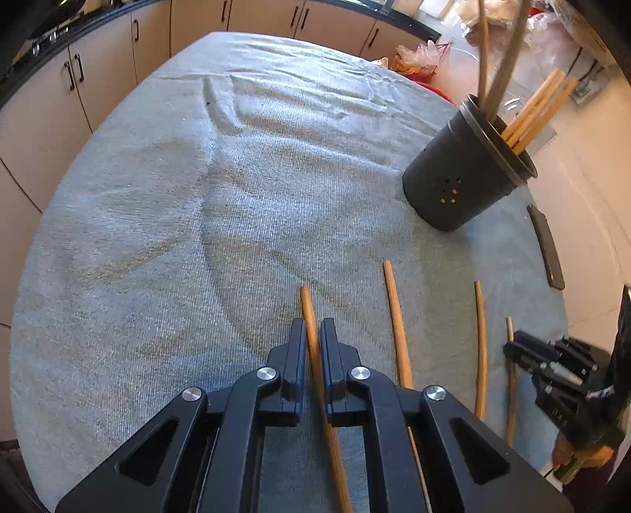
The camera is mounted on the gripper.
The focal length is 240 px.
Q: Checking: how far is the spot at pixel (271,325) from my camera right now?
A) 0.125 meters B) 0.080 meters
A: A
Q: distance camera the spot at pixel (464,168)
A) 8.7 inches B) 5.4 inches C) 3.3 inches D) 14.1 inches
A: B
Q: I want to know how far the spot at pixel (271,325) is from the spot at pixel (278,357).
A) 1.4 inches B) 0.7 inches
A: A
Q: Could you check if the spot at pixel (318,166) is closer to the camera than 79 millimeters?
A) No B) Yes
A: A
